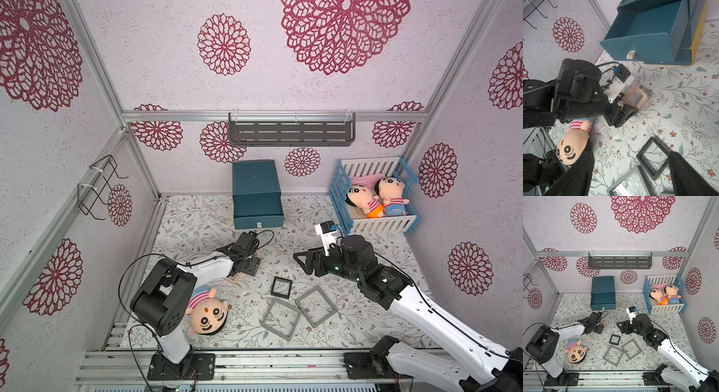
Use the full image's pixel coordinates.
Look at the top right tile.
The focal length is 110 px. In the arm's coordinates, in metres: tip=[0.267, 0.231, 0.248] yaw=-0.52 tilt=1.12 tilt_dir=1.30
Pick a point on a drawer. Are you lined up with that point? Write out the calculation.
Drawer: at (638, 46)
Where the gripper would land, going straight down: (674, 170)
Gap right in the picture ≈ -0.002 m
Gap up in the picture ≈ 0.202 m
Picture right, in the arm's axes = (cos(yaw), sin(yaw)) = (cos(-0.52), sin(-0.52)) = (0.868, -0.497)
Picture up, in the arm's axes = (-sin(yaw), cos(yaw)) = (0.497, 0.868)
Move = gap right × picture right + gap up × picture up = -0.002 × (0.868, -0.497) + 0.202 × (0.497, 0.868) = (0.099, 0.176) m
Goal = tip + move = (0.267, 0.231) + (0.099, 0.176) = (0.366, 0.407) m
Length of the move = √(0.099² + 0.176²) = 0.202 m
Lined up (within 0.02 m)? 0.202 ≥ 0.02, so no
